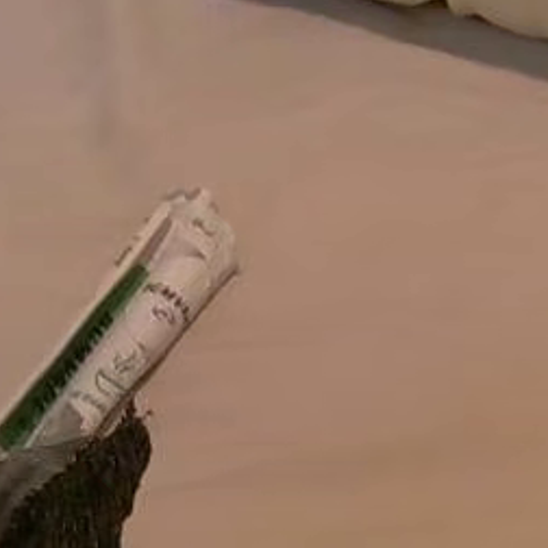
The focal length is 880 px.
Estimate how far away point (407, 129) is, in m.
0.32
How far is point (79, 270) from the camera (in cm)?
28.6
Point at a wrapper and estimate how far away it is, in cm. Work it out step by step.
Position in the image: (96, 359)
Edge pixels: (67, 331), (137, 386)
Apparent size = √((137 − 67)² + (386 − 331)²) = 89 px
Real size ≈ 2.6 cm
Distance = focal length × real size / apparent size = 880 × 2.6 / 89 = 25.7 cm
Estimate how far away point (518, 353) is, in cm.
26.2
